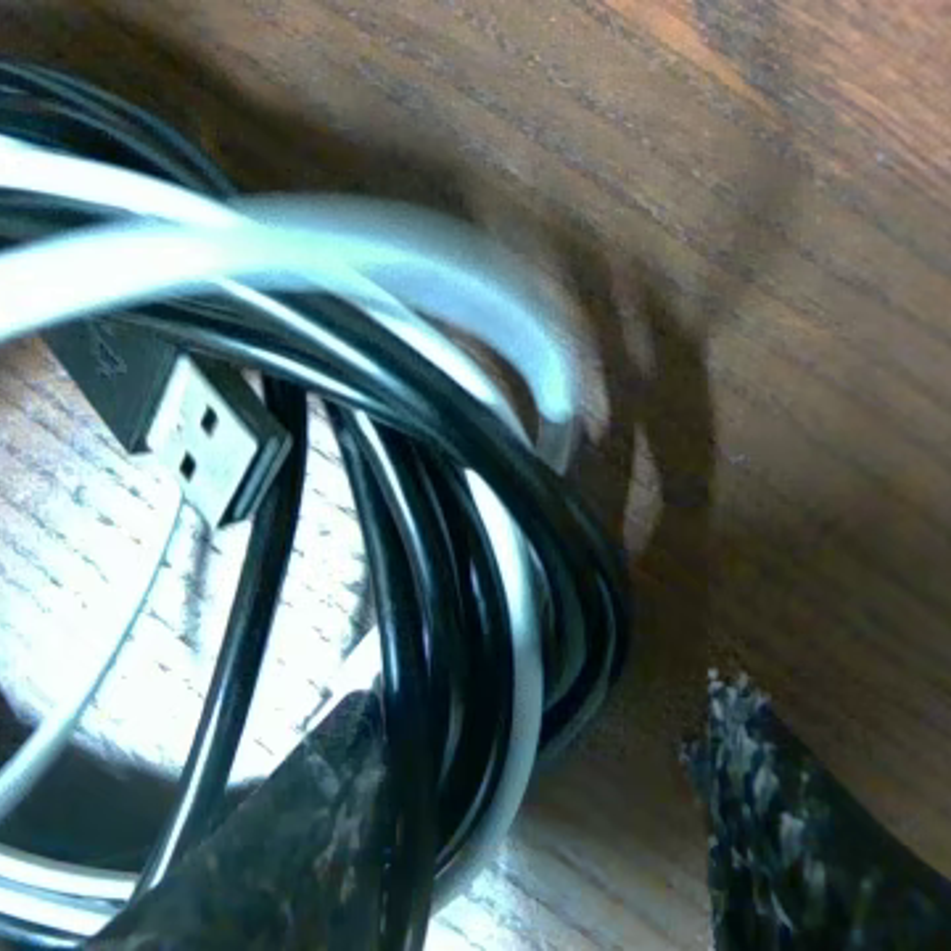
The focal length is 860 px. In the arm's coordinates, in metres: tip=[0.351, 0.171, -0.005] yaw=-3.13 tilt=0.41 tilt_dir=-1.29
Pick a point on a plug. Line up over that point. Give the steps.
Plug: pixel (217, 439)
Going straight down, the gripper lands at: (529, 786)
Gap right in the image ≈ -0.033 m
Gap up in the image ≈ 0.038 m
Image right, in the arm's axes = (cos(yaw), sin(yaw)) = (cos(-3.13), sin(-3.13)) = (-1.000, -0.012)
Image up, in the arm's axes = (-sin(yaw), cos(yaw)) = (0.012, -1.000)
Move = gap right * image right + gap up * image up = -0.033 * (-1.000, -0.012) + 0.038 * (0.012, -1.000) = (0.033, -0.038) m
New position = tip + move = (0.351, 0.171) + (0.033, -0.038) = (0.384, 0.133) m
Length of the move = sqrt(0.033^2 + (-0.038)^2) = 0.050 m
Lined up already (within 0.02 m)? 0.050 >= 0.02, so no
